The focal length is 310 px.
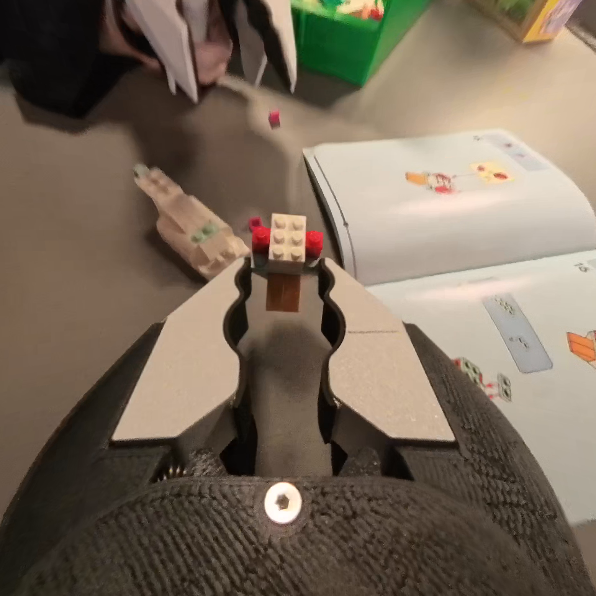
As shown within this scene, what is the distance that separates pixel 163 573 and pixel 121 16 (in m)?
0.32

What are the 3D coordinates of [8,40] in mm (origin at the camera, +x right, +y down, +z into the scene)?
(-242, -215, 240)

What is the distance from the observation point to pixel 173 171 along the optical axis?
21.7cm

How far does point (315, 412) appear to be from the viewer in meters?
0.15

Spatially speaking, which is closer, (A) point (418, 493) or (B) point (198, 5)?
(A) point (418, 493)

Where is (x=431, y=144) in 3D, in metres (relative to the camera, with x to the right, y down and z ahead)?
(0.103, -0.121, 0.241)

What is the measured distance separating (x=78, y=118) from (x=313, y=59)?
0.666 feet

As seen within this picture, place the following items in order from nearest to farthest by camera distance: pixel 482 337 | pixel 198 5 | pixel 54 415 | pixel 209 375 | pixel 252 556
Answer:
1. pixel 252 556
2. pixel 209 375
3. pixel 54 415
4. pixel 482 337
5. pixel 198 5

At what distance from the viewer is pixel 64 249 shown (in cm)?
18.3

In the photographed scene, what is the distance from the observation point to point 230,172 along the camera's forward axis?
0.723 ft

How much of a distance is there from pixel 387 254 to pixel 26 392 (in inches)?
8.01

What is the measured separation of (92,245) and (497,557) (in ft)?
0.72

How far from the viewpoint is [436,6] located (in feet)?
1.17

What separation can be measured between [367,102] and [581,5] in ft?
1.11

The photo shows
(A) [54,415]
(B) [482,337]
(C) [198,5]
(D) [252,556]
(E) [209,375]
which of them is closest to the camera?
(D) [252,556]

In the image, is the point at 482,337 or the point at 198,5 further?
the point at 198,5

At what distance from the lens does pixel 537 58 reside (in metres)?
0.32

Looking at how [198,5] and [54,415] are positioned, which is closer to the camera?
[54,415]

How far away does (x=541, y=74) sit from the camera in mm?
304

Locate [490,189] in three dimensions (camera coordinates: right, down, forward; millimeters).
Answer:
(127, -73, 209)

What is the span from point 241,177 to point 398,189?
11.0cm

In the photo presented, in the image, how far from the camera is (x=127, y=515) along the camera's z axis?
4.9cm

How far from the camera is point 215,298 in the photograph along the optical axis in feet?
0.34
